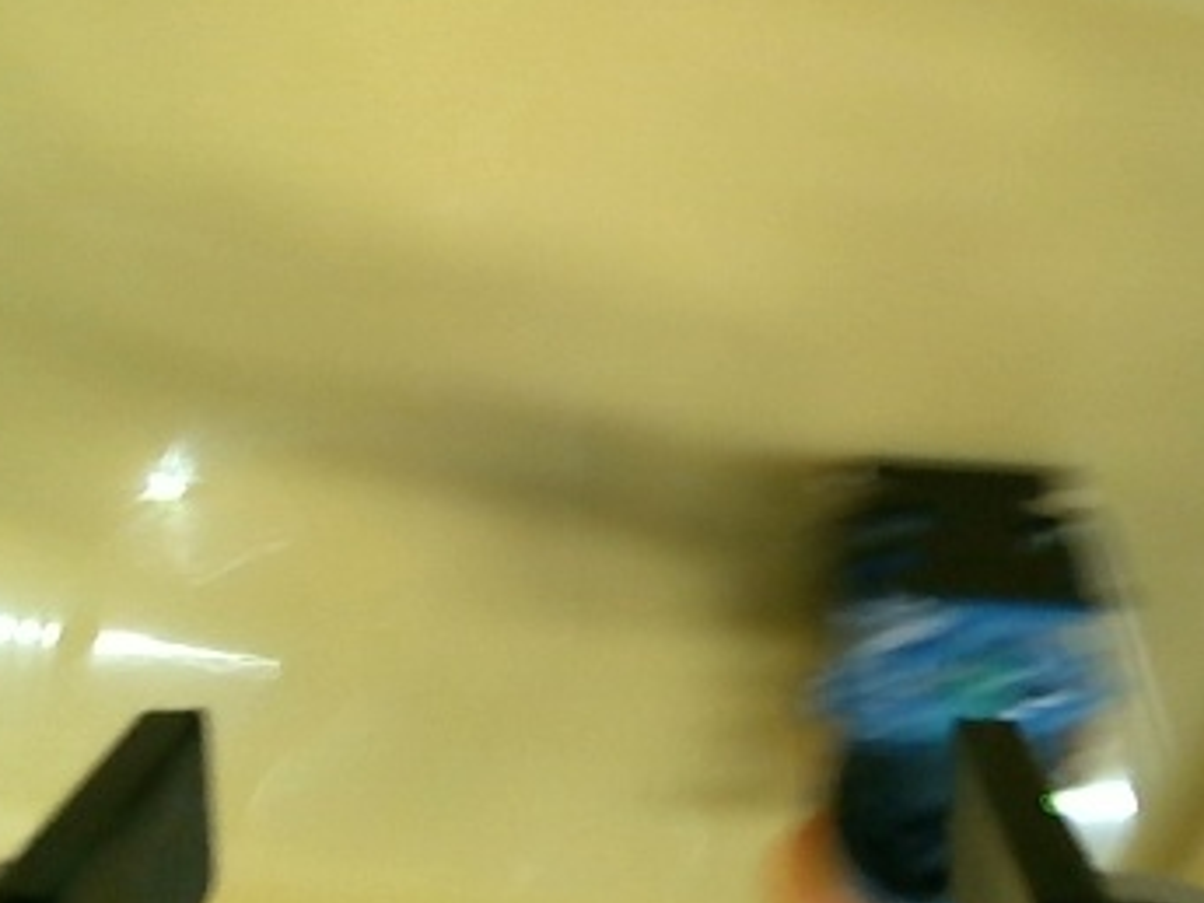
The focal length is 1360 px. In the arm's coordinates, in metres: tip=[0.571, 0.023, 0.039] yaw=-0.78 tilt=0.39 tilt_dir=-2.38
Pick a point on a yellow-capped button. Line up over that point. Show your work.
Yellow-capped button: pixel (901, 799)
Where the gripper would land: (610, 535)
Gap right in the picture ≈ 0.040 m
Gap up in the picture ≈ -0.024 m
Picture right, in the arm's axes = (cos(yaw), sin(yaw)) = (cos(-0.78), sin(-0.78)) = (0.711, -0.703)
Picture up, in the arm's axes = (-sin(yaw), cos(yaw)) = (0.703, 0.711)
Move = gap right × picture right + gap up × picture up = 0.040 × (0.711, -0.703) + (-0.024) × (0.703, 0.711) = (0.012, -0.045) m
Goal = tip + move = (0.571, 0.023) + (0.012, -0.045) = (0.583, -0.022) m
Distance to move = √(0.012² + (-0.045)²) = 0.047 m
Lined up before the move (within 0.02 m)? 0.047 ≥ 0.02, so no
